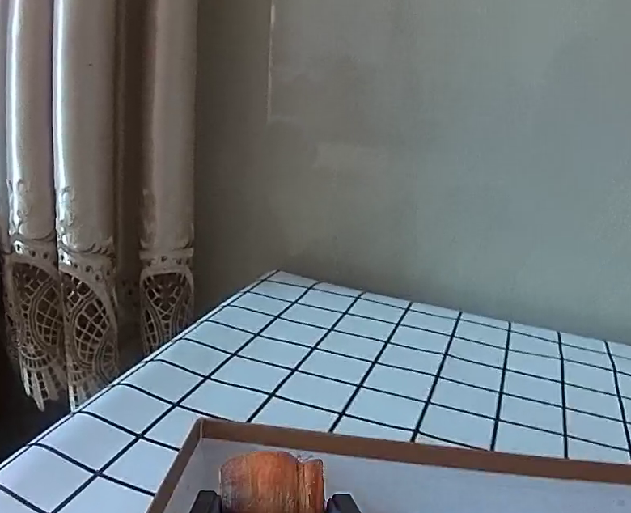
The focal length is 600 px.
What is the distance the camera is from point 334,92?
0.580 metres

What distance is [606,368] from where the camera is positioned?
18.06 inches

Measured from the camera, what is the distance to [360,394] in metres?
0.389

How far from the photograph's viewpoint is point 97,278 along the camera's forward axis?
54.5cm

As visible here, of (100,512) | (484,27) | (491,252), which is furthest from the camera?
(491,252)

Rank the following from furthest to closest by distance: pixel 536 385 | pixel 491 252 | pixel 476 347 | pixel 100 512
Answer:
pixel 491 252 → pixel 476 347 → pixel 536 385 → pixel 100 512

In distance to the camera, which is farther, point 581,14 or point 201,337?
point 581,14

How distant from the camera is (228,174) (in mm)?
633

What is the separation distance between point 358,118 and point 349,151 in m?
0.034

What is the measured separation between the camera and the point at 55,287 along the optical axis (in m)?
0.560

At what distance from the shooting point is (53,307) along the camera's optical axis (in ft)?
1.852

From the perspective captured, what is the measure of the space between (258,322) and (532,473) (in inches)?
11.24

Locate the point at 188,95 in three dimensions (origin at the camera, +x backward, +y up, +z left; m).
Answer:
(-0.563, 0.158, 0.119)

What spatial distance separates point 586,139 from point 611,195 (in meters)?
0.055

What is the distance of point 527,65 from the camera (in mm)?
514

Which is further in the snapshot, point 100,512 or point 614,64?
point 614,64

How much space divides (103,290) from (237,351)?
0.192 m

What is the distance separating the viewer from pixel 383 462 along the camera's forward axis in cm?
25.3

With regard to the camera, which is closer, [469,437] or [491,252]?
[469,437]

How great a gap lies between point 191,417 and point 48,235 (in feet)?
0.957

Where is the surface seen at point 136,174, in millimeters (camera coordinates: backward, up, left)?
(-566, 83, 171)

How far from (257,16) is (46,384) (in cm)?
43.8

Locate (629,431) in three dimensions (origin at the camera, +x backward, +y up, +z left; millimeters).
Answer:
(-366, -112, -220)
